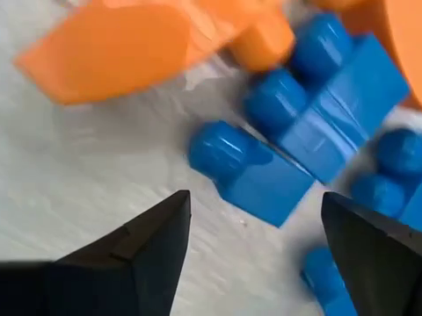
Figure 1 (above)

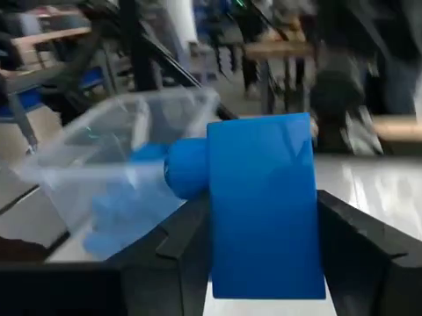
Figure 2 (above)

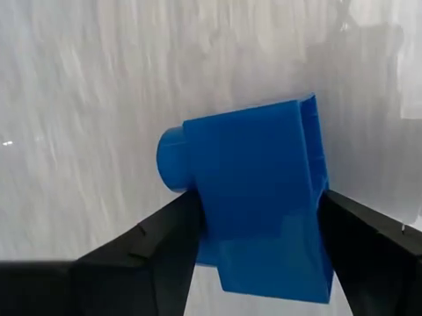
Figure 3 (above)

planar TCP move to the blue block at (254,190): 0.4 cm left / 1.7 cm up
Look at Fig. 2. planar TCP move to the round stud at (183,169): 2.8 cm left / 1.5 cm up
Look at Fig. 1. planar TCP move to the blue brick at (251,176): 0.2 cm left / 0.1 cm up
